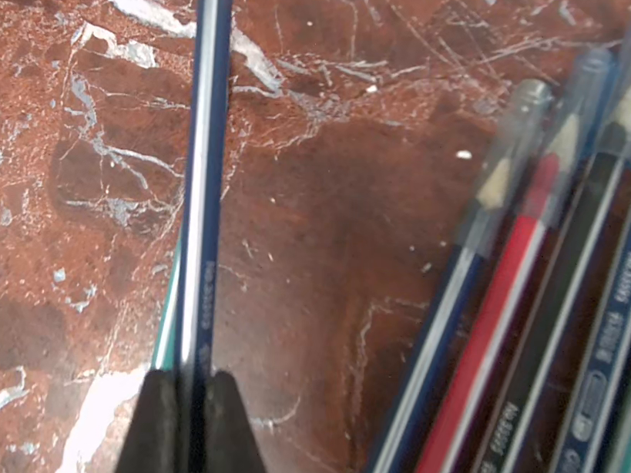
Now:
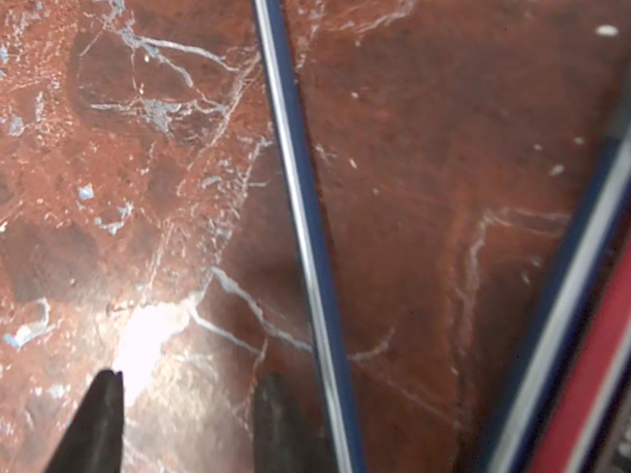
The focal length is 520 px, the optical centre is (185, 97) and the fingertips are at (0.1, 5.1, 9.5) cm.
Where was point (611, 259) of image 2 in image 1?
[462, 342]
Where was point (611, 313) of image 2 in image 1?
[458, 387]
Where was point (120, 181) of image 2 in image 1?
[87, 266]
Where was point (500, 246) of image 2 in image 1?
[383, 330]
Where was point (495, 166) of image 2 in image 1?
[380, 263]
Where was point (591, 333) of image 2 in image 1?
[445, 404]
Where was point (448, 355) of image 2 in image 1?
[342, 422]
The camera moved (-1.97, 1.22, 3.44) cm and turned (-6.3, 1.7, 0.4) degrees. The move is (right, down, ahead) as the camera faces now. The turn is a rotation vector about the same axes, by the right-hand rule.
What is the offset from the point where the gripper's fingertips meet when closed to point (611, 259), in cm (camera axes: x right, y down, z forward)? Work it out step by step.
Match in image 1: (462, 342)
Lens distortion: small
With the camera's turn undone = (462, 342) rotated by (6.3, -1.7, -0.4) degrees = (433, 271)
Parallax in x = 433 − 611 = -178 px
Pixels from centre = 433 − 185 = 248 px
Depth = (focal length × move right − pixels from centre × move ahead) ÷ parallax = (520 × (-1.97) − 248 × 3.44) ÷ (-178) = (-1024.4 − 853.12) ÷ (-178) = -1877.52 ÷ (-178) = 10.5 cm
Right of the camera ≈ 8.6 cm
Down from the camera ≈ 3.1 cm
Offset = (right, down, depth) − fingertips = (8.6, 3.1, 10.5) − (0.1, 5.1, 9.5) = (8.5, -2.0, 1.0) cm
If I closed now, would that point be between the fingertips? no
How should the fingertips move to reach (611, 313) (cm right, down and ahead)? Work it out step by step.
Match in image 1: (458, 387)
Lens distortion: small
With the camera's turn undone = (458, 387) rotated by (6.3, -1.7, -0.4) degrees = (427, 311)
Parallax in x = 427 − 611 = -184 px
Pixels from centre = 427 − 185 = 242 px
Depth = (focal length × move right − pixels from centre × move ahead) ÷ parallax = (520 × (-1.97) − 242 × 3.44) ÷ (-184) = (-1024.4 − 832.48) ÷ (-184) = -1856.88 ÷ (-184) = 10.1 cm
Right of the camera ≈ 8.3 cm
Down from the camera ≈ 3.9 cm
Offset = (right, down, depth) − fingertips = (8.3, 3.9, 10.1) − (0.1, 5.1, 9.5) = (8.2, -1.2, 0.6) cm
If I closed now, would that point be between the fingertips? no
